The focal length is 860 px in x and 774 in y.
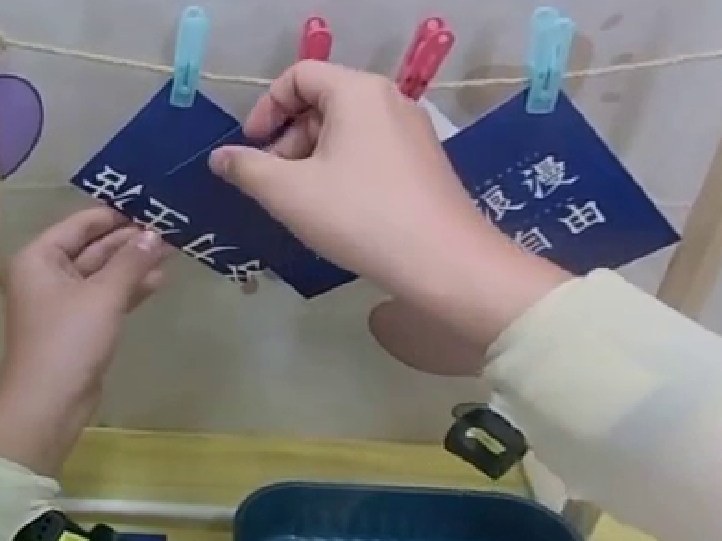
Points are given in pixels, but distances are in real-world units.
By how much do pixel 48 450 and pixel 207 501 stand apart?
0.322 meters

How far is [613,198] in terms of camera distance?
53.8 centimetres

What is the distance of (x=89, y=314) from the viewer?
42.1cm

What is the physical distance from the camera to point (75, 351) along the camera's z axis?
41.4 centimetres

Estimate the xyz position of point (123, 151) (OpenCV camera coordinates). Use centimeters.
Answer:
(-13.0, -7.6, 47.2)

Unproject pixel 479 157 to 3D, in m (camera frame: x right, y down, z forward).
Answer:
(0.062, -0.069, 0.511)

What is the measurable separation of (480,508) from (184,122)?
45.6 cm

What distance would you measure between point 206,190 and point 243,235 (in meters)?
0.045

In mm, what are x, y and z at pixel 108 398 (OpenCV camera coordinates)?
(-218, 129, 744)

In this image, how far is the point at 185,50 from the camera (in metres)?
0.442

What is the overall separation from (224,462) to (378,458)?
12.9cm

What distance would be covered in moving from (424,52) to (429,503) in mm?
435

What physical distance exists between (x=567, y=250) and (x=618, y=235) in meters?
0.027

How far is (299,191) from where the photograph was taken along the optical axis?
38.7 centimetres

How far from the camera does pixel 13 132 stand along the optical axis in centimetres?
52.8

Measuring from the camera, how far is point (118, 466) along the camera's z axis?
72.6 cm

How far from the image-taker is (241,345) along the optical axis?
71.6cm

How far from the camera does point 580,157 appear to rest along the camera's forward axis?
0.522 metres
